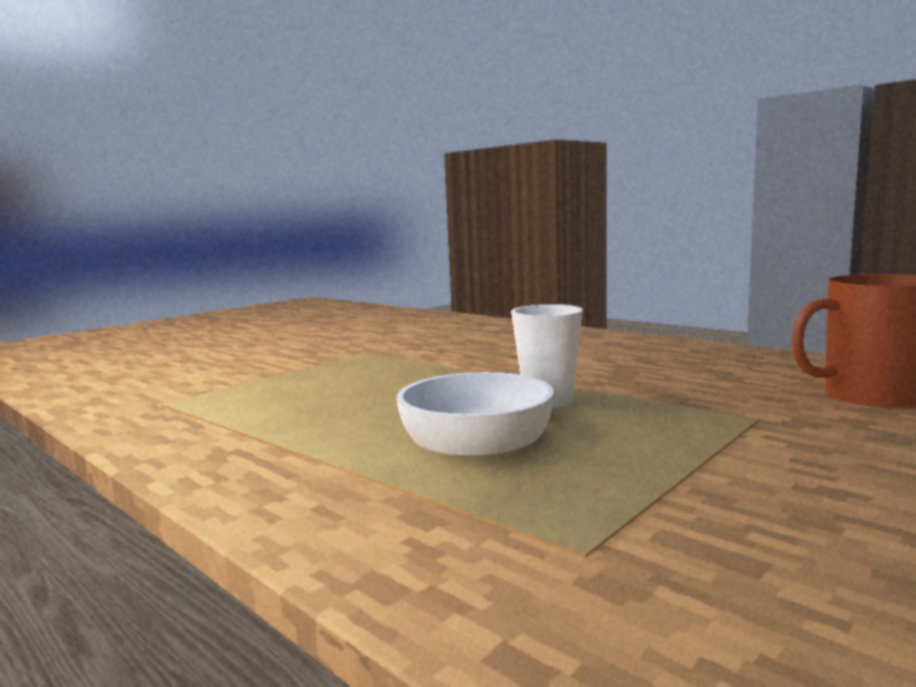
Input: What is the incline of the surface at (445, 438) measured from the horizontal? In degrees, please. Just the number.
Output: 71
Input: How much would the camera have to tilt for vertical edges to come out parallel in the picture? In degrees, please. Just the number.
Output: 12
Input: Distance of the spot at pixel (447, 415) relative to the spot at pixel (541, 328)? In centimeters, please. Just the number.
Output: 15.2
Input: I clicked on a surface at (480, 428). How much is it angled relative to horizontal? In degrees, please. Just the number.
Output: 81
